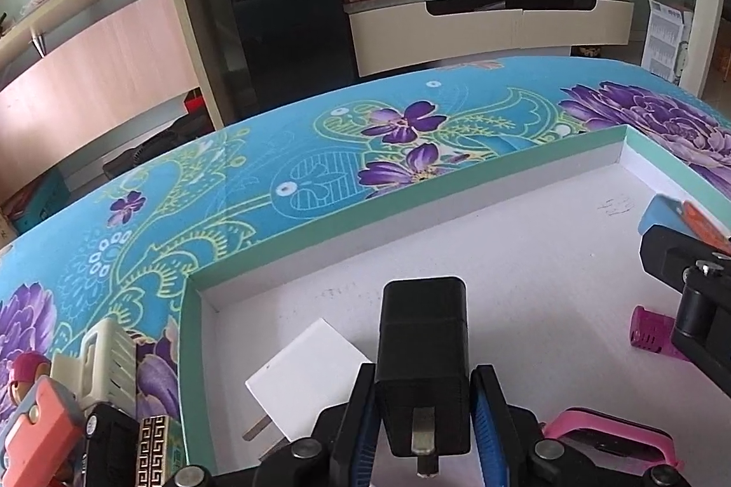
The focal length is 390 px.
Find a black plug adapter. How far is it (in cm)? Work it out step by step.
Location: (421, 373)
Opposite edges: (375, 378), (467, 376)
Size in pixels = √((467 - 375)² + (378 - 376)²) = 92 px
Real size ≈ 2.5 cm
Distance = focal length × real size / size in pixels = 390 × 2.5 / 92 = 10.6 cm
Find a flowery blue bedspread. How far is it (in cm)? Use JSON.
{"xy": [118, 253], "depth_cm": 22.8}
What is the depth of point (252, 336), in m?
0.18
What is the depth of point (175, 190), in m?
0.27
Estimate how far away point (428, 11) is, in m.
1.08
